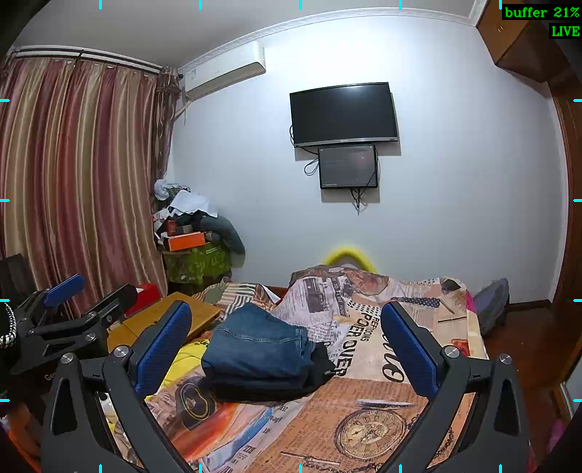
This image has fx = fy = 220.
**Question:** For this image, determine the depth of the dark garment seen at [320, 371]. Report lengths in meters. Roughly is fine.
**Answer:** The range from the camera to the dark garment seen at [320, 371] is 0.4 m.

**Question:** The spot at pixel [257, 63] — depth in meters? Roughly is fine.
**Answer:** Seen from the camera, the spot at pixel [257, 63] lies at a depth of 1.4 m.

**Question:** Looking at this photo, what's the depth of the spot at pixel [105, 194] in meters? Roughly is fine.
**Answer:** Along the camera's viewing axis, the spot at pixel [105, 194] is 1.3 m out.

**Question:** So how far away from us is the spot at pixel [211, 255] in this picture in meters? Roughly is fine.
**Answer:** Relative to the camera, the spot at pixel [211, 255] sits at a depth of 1.7 m.

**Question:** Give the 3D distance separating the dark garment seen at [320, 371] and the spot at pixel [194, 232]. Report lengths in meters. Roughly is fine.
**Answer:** Measured in 3D, the distance from the dark garment seen at [320, 371] to the spot at pixel [194, 232] is 1.4 m.

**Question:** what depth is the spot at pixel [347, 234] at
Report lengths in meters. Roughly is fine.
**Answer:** Seen from the camera, the spot at pixel [347, 234] lies at a depth of 1.5 m.

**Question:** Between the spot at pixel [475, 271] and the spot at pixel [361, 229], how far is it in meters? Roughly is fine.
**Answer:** The distance separating the spot at pixel [361, 229] and the spot at pixel [475, 271] is roughly 1.0 m.

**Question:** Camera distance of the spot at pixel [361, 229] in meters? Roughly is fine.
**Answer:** The camera sees the spot at pixel [361, 229] at a depth of 1.5 m.

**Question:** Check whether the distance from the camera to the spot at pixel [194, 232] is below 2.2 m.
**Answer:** Yes.

